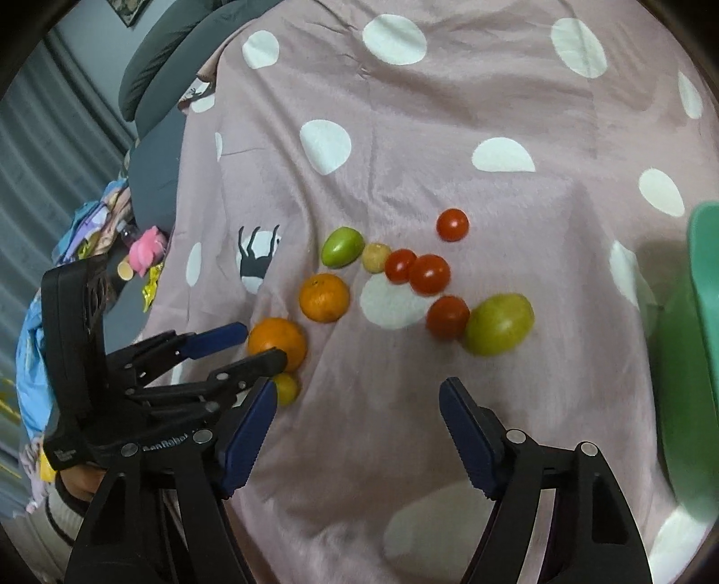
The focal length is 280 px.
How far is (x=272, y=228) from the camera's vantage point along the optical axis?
285 millimetres

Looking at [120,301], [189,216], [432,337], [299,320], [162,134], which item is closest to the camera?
[432,337]

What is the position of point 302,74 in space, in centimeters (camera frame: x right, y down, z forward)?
(-6.8, -28.7, 24.6)

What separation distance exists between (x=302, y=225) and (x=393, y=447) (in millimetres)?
214

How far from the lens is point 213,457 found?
0.07 m

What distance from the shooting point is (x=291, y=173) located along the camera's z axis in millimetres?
273

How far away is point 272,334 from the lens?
200 millimetres

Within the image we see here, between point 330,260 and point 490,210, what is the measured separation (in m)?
0.15

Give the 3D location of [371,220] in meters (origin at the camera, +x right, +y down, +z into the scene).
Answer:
(0.013, -0.088, 0.269)

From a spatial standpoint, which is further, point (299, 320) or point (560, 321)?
point (299, 320)

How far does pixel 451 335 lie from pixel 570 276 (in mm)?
95

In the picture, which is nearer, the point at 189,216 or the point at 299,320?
the point at 299,320

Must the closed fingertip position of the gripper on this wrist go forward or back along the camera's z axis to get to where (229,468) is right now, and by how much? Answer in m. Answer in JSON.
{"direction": "back", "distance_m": 0.068}

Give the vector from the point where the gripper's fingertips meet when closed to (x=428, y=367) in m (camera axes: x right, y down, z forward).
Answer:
(0.045, 0.003, 0.044)

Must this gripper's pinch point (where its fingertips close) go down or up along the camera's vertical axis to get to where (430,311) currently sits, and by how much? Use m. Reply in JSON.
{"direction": "up", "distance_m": 0.034}

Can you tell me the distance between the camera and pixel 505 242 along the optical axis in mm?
196

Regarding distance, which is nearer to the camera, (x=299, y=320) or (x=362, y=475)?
(x=362, y=475)

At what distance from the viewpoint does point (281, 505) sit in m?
0.12

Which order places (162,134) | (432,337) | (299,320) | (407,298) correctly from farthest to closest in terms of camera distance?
(162,134) → (299,320) → (407,298) → (432,337)

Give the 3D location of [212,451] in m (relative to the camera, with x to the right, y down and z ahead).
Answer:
(-0.043, 0.043, 0.066)

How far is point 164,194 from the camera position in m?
0.49

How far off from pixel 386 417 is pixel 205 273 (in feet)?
1.03

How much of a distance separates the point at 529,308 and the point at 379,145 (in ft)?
0.75

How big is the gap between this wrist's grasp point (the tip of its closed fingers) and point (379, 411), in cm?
5.1

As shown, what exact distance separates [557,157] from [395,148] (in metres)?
0.18

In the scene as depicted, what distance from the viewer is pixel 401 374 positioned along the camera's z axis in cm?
17.9

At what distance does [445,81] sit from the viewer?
0.20 metres
